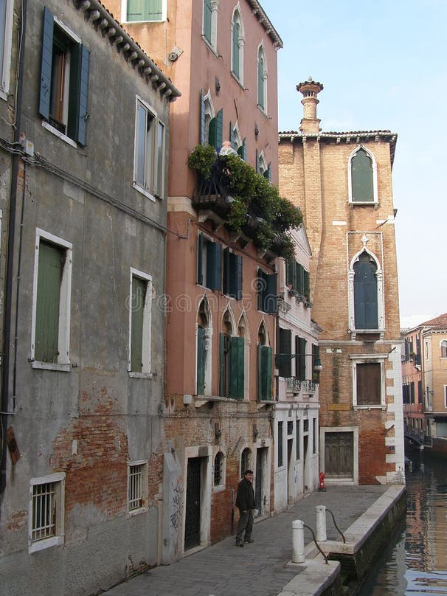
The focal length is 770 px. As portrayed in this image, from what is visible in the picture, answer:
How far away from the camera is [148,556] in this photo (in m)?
12.4

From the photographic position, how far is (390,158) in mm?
32009

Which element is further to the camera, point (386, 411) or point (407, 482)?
point (407, 482)

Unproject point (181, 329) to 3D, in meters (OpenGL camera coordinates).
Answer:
(-0.76, -0.56, -13.80)

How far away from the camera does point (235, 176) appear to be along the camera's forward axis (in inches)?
602

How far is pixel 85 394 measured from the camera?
10505 mm

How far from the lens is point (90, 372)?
10660 millimetres

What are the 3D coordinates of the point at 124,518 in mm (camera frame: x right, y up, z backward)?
(-1486, -3308, -11594)

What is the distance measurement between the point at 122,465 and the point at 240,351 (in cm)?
543

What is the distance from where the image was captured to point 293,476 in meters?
22.9

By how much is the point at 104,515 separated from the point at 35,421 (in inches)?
95.7

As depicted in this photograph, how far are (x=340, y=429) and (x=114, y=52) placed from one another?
21145 millimetres

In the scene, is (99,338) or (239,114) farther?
(239,114)

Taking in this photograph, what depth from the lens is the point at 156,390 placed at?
42.9 ft

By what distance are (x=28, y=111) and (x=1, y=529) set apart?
4828 mm

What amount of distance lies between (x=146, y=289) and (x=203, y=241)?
2.48m

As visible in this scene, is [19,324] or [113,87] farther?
[113,87]

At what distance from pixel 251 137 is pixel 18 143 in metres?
11.0

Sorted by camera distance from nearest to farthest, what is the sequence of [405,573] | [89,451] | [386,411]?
[89,451], [405,573], [386,411]

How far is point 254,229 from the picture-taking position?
17.1 metres

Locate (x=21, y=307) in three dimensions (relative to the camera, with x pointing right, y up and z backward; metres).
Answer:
(-2.33, -0.11, -8.94)

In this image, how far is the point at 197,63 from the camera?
49.8 ft

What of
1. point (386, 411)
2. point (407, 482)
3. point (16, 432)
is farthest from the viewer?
point (407, 482)
